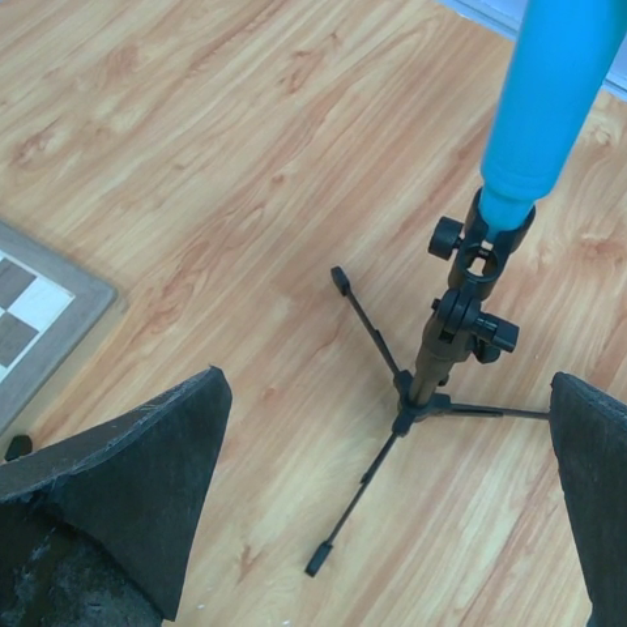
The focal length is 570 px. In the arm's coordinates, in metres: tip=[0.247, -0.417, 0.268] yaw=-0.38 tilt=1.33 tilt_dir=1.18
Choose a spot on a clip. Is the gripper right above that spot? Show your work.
Clip: pixel (477, 248)
Where the gripper would land: (373, 504)
Offset right in the picture ≈ 0.041 m
Offset up in the picture ≈ 0.084 m
Picture right, in the arm's axes = (cos(yaw), sin(yaw)) = (cos(-0.38), sin(-0.38)) = (0.929, -0.371)
Picture up, in the arm's axes = (-sin(yaw), cos(yaw)) = (0.371, 0.929)
Move = offset right × picture right + offset up × picture up = 0.041 × (0.929, -0.371) + 0.084 × (0.371, 0.929) = (0.069, 0.063) m
New position = tip + move = (0.247, -0.417) + (0.069, 0.063) = (0.316, -0.354) m
Distance to move = √(0.069² + 0.063²) = 0.093 m
Lined up (within 0.02 m)? 0.093 ≥ 0.02, so no
